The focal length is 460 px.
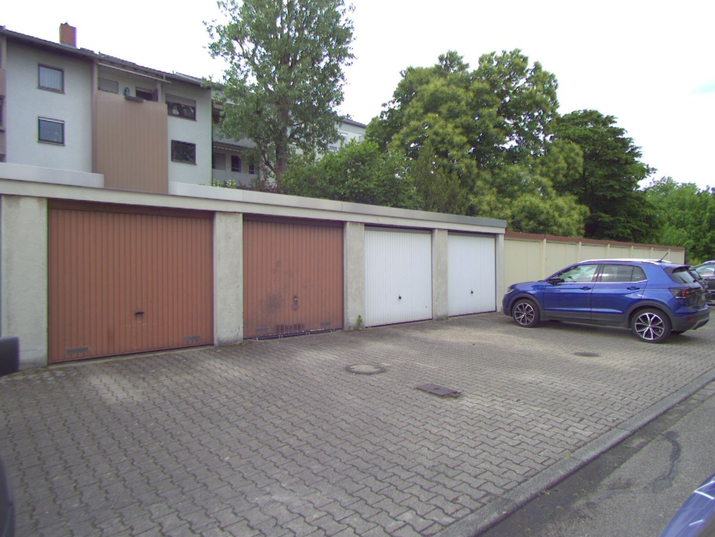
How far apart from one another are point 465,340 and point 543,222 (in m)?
14.6

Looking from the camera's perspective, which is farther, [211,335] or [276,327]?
[276,327]

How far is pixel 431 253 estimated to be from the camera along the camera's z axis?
39.1ft

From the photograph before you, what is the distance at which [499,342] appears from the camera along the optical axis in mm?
8801

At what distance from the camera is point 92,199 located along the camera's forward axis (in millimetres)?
6562

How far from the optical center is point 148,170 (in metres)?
25.3

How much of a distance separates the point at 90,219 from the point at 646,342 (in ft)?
32.3

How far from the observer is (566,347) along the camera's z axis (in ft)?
28.1

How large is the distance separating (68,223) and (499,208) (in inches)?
735

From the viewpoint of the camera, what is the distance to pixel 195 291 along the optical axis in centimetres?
773

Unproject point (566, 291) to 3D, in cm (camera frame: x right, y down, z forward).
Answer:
(461, 49, 1039)

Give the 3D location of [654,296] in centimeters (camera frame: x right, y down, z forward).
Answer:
(574, 52, 918)

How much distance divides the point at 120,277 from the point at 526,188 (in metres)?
20.8

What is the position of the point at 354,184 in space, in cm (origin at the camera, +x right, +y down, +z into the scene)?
(-14, -293, 1678)

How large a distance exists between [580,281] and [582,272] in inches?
62.5

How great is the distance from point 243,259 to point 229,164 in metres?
26.4

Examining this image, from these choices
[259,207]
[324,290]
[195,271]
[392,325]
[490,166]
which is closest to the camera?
[195,271]

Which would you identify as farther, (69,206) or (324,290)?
(324,290)

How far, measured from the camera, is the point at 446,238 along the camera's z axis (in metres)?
12.2

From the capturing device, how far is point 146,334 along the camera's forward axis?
23.6 ft

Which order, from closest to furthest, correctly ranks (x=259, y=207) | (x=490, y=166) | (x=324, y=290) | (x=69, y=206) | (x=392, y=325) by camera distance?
(x=69, y=206), (x=259, y=207), (x=324, y=290), (x=392, y=325), (x=490, y=166)

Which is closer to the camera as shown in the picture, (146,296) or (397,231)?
(146,296)

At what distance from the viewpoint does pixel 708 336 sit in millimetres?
9760
